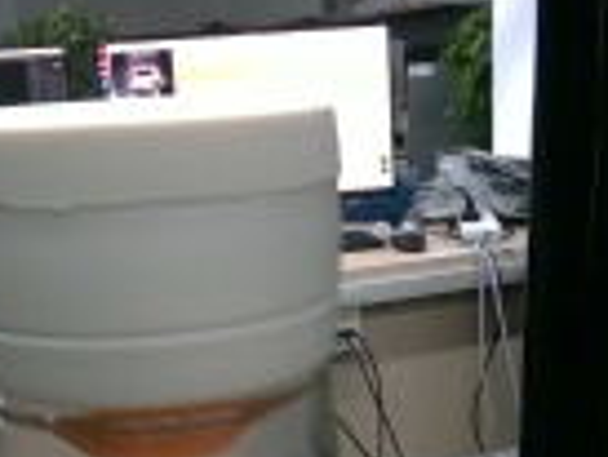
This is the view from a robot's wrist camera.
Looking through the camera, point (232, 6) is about 6.73 m away.
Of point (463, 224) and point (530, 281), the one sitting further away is point (463, 224).
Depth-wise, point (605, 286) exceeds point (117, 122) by 1.20 m.
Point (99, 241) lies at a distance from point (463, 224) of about 1.70 m.
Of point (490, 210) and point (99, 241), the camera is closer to point (99, 241).
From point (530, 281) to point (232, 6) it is 5.68 m.
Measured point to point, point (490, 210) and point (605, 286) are 0.55 m apart.
